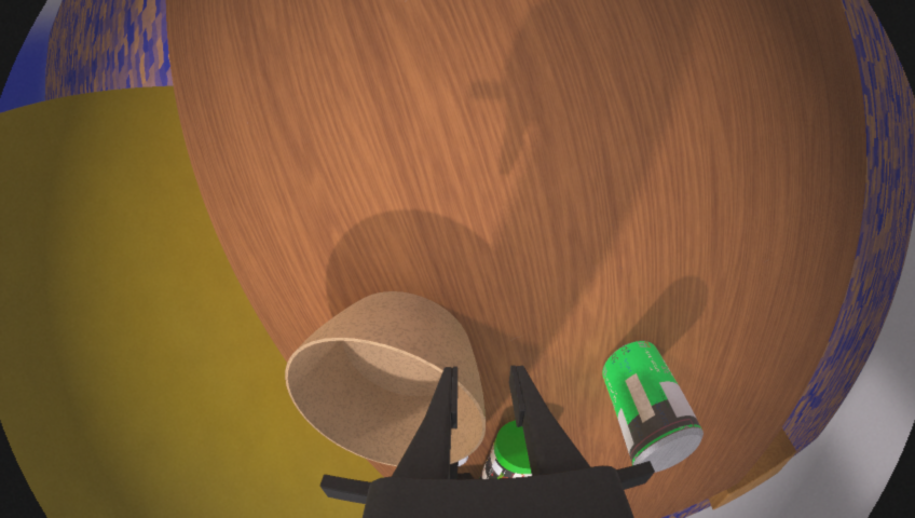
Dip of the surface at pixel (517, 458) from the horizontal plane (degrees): 90 deg
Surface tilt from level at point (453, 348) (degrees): 80 deg
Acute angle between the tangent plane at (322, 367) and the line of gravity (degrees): 11 deg
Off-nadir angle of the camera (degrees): 24 deg
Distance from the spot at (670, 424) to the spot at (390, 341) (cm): 21.8 cm
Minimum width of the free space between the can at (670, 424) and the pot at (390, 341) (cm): 12.3 cm
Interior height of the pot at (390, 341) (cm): 8.4 cm
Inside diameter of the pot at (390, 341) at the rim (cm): 16.4 cm
